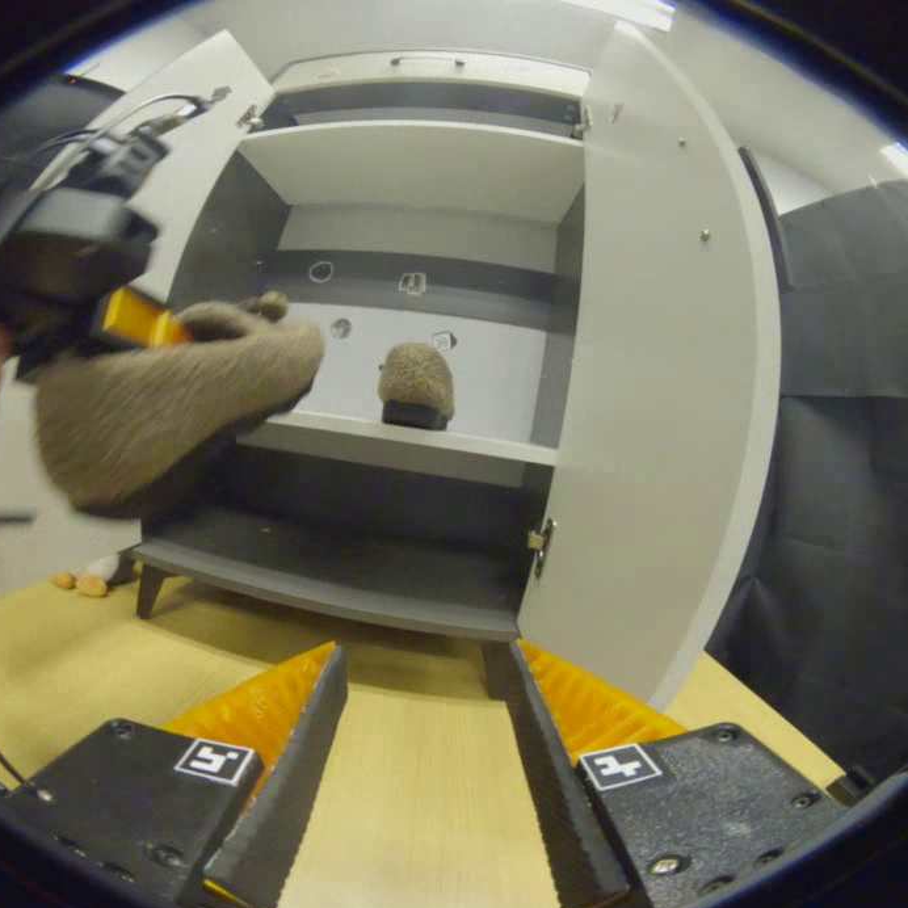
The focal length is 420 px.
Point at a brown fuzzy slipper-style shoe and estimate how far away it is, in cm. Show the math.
Position in the image: (416, 382)
Opposite edges: (378, 386), (452, 386)
Span in the image = 452 − 378 = 74 px
Real span ≈ 6.7 cm
Distance = focal length × real span / span in the image = 420 × 6.7 / 74 = 38.0 cm
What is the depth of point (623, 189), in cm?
23.4
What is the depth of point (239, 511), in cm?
63.9
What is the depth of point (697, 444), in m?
0.159
